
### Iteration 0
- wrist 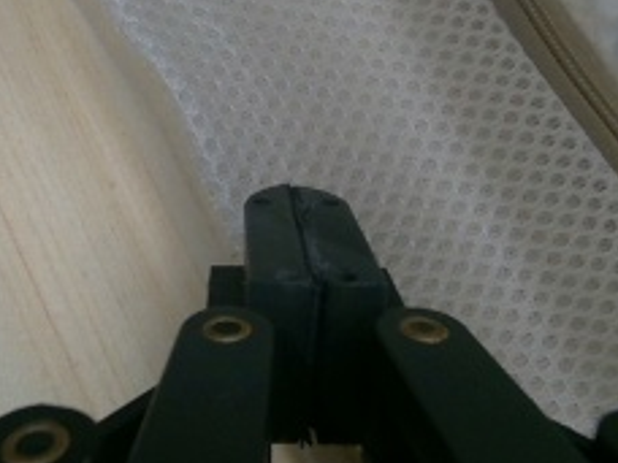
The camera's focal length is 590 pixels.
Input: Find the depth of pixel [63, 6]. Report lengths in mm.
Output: 114mm from the camera.
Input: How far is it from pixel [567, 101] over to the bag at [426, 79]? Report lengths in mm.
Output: Estimated: 27mm.

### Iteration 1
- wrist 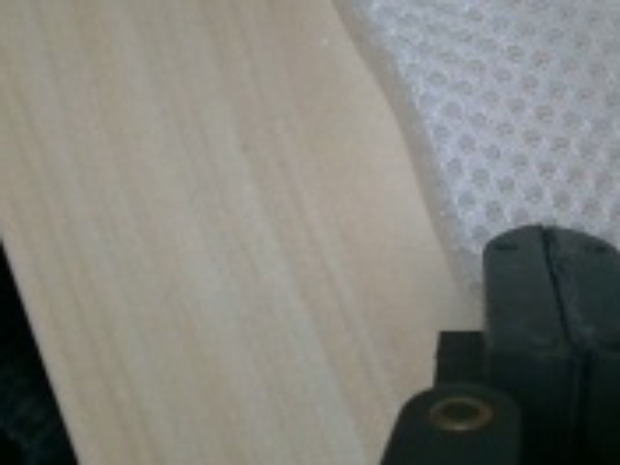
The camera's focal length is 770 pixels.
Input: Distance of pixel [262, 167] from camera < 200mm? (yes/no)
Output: yes
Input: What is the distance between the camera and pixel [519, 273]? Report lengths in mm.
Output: 82mm.
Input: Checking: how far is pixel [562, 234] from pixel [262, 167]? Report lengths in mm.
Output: It comes to 55mm.

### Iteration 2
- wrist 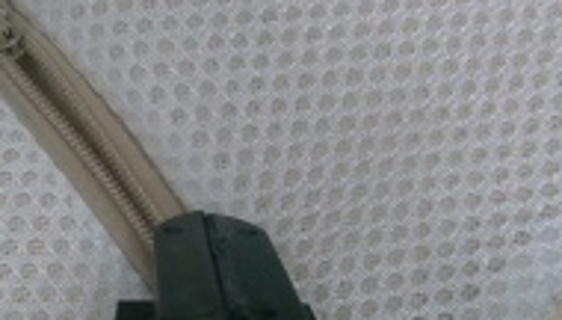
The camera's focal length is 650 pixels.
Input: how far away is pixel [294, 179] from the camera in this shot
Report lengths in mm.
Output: 106mm.
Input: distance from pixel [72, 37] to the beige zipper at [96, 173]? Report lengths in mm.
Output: I get 35mm.

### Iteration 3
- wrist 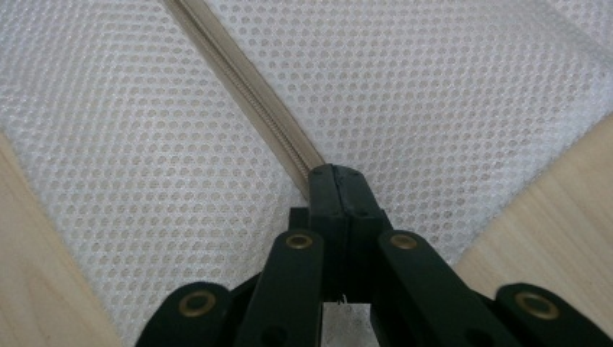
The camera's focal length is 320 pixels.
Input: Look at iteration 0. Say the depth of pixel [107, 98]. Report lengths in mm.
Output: 113mm.
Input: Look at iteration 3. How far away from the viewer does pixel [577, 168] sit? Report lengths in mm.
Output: I'd estimate 122mm.
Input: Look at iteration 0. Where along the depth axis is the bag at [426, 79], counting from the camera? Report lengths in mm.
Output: Roughly 110mm.
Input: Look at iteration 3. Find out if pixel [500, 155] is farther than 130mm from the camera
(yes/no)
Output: no
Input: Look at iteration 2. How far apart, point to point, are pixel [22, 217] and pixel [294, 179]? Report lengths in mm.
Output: Close to 44mm.
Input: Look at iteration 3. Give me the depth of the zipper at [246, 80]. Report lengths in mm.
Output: Somewhere near 100mm.
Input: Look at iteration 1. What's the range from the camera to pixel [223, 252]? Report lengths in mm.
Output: Roughly 130mm.
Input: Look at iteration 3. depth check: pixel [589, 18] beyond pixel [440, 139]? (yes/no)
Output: yes
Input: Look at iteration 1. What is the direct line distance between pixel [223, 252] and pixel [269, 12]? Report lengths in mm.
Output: Best guess: 41mm.
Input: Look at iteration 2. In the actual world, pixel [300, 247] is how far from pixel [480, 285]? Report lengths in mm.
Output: Around 34mm.
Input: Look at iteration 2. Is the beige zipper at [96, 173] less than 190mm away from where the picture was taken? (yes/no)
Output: yes
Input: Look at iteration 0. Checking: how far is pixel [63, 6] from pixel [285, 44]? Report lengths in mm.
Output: It comes to 48mm.
